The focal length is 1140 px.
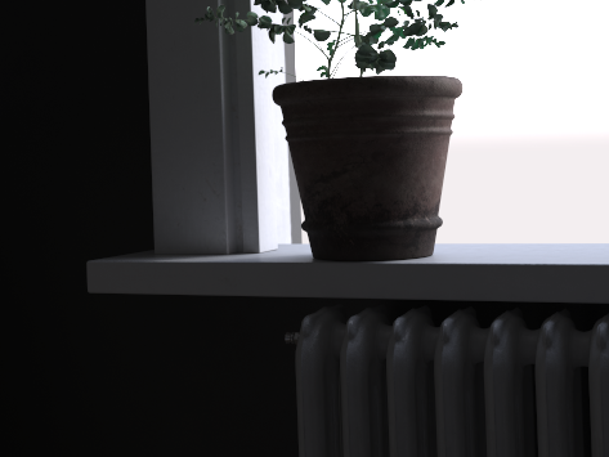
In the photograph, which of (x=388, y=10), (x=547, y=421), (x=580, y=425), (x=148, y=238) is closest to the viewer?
(x=547, y=421)

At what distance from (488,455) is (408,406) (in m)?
0.16

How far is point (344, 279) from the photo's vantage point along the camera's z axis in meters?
2.16

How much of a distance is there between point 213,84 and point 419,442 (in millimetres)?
849

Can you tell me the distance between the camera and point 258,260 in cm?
226

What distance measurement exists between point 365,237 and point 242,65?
51 cm

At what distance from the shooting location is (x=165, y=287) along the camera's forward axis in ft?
7.57

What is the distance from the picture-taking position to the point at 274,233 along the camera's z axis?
2505mm

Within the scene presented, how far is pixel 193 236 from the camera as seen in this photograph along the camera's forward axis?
2.45 metres

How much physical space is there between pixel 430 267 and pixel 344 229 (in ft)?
0.58

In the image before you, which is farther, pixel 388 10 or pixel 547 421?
pixel 388 10

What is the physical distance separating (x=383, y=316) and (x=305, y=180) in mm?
295

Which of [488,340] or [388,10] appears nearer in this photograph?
[488,340]

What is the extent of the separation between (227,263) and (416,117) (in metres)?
0.47

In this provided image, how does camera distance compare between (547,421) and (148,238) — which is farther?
(148,238)

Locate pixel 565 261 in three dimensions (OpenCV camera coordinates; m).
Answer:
(0.46, 0.06, 2.04)

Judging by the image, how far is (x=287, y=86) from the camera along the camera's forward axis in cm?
216

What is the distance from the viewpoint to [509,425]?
6.52 ft

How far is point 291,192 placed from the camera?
2.82 metres

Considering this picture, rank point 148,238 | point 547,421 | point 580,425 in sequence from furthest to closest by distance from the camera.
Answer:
point 148,238, point 580,425, point 547,421

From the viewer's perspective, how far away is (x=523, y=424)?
2.08 m

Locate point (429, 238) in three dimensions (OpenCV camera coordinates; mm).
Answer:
(238, 18, 2208)

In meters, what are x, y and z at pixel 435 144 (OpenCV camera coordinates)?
(0.25, -0.16, 2.17)
